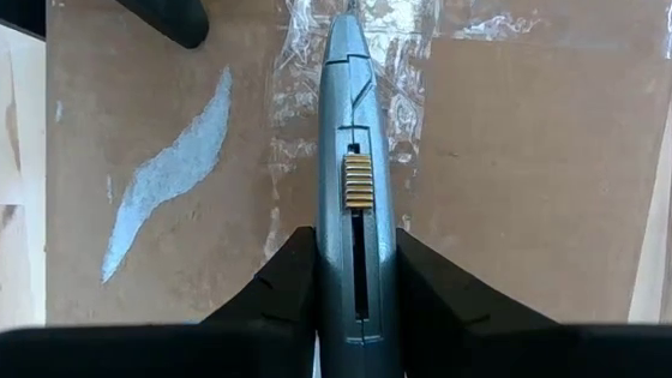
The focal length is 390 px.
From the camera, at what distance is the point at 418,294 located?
77 millimetres

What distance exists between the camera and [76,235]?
0.138 metres

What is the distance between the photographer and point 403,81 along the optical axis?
13.3 cm

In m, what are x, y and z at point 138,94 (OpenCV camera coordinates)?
(-0.070, -0.033, 0.133)

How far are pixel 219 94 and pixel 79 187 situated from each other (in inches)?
2.44

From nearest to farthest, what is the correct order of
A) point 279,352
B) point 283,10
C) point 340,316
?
point 279,352 < point 340,316 < point 283,10

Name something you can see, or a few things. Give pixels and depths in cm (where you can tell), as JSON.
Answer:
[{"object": "grey utility knife", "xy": [353, 192], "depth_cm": 8.3}, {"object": "clear tape strip", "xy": [402, 51]}]

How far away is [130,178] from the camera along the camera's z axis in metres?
0.136

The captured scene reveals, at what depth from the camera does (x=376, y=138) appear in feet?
0.293

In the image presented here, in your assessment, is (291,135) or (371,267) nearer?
(371,267)

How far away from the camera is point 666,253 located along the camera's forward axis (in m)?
0.147

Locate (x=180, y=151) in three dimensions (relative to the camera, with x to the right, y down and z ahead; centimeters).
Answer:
(-5.5, -1.3, 13.5)

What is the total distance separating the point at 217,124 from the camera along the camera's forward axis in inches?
5.29

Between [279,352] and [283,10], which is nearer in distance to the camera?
[279,352]

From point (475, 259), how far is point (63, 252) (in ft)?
0.494

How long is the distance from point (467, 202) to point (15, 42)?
0.262 m

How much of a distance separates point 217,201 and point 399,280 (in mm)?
77

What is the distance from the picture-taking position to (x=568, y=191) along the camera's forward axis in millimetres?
138
